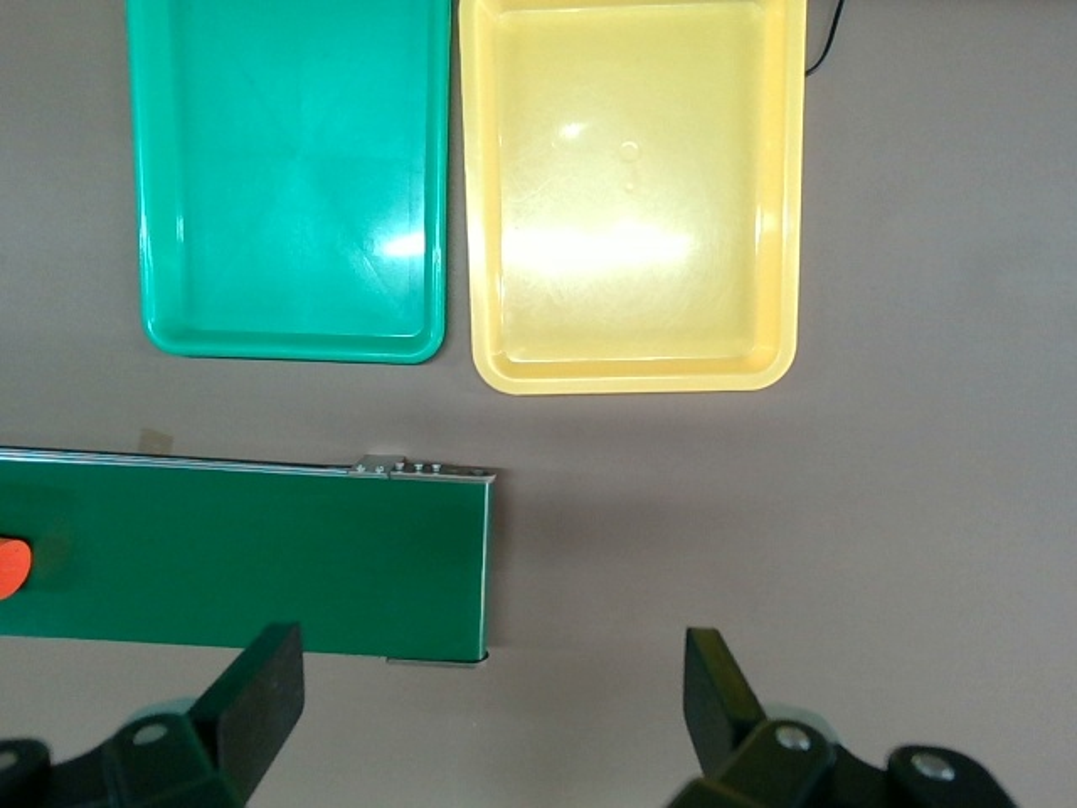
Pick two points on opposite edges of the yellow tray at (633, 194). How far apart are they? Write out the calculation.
True span: about 26.5 cm
Opposite edges: (466, 197), (800, 197)
Span in the image = 800 - 466 = 334 px
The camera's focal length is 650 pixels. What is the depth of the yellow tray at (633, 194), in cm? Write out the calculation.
Depth = focal length * true span / span in the image = 650 * 26.5 / 334 = 51.6 cm
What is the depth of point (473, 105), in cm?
50.7
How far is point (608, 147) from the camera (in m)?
0.536
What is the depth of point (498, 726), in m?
0.606
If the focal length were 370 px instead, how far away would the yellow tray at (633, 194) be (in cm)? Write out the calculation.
Depth = focal length * true span / span in the image = 370 * 26.5 / 334 = 29.4 cm
